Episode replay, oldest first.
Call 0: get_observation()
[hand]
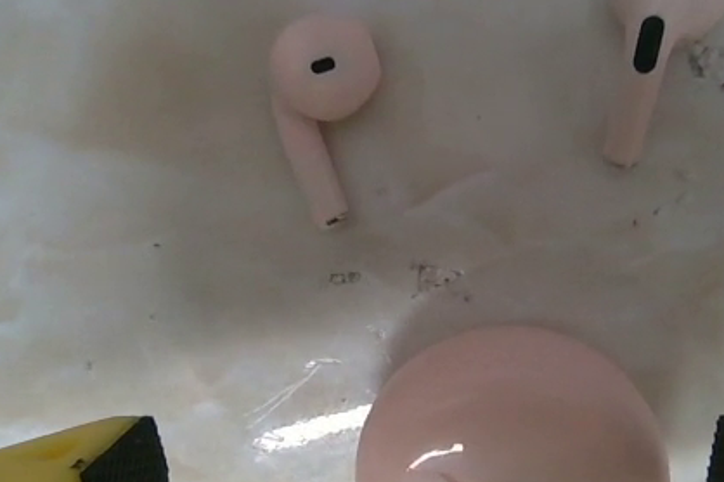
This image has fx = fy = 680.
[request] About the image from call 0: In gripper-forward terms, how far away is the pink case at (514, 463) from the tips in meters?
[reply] ~0.006 metres
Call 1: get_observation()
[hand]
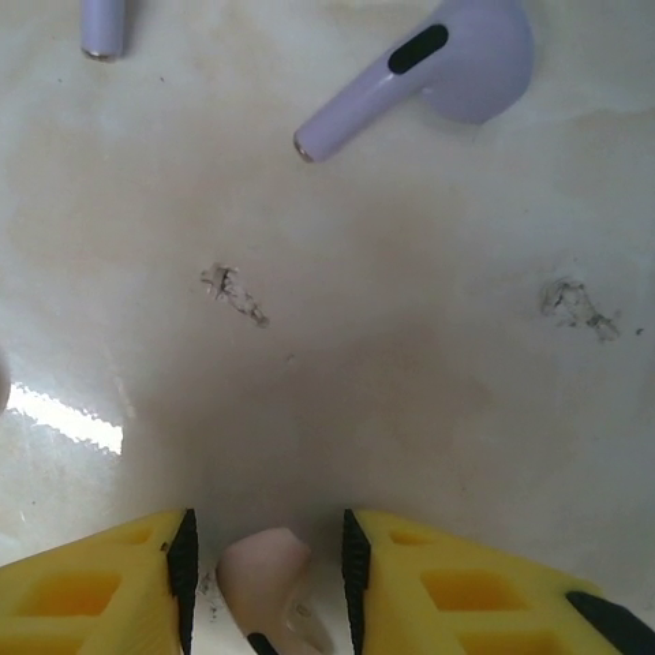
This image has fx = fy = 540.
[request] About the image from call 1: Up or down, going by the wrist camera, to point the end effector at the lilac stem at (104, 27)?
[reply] up
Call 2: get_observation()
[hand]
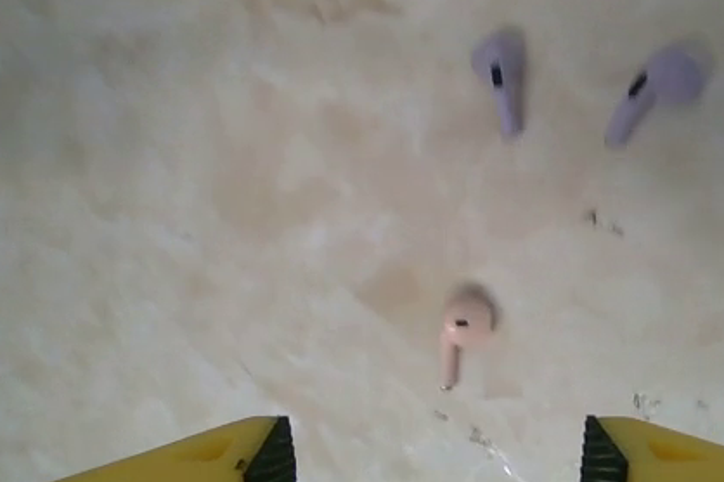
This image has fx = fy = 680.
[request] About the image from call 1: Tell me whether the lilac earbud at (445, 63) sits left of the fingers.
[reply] no
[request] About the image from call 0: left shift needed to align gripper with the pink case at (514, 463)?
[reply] no
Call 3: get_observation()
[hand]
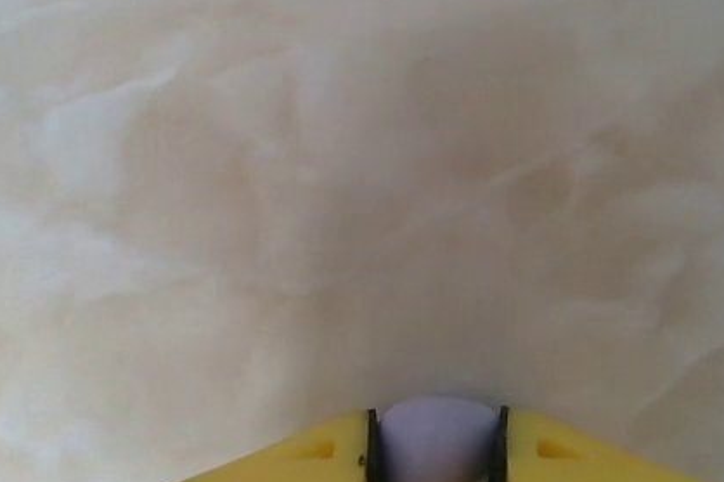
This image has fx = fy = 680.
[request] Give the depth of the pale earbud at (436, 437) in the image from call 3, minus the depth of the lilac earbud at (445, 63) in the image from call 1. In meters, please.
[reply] 0.021 metres
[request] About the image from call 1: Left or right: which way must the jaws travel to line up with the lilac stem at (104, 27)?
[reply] left
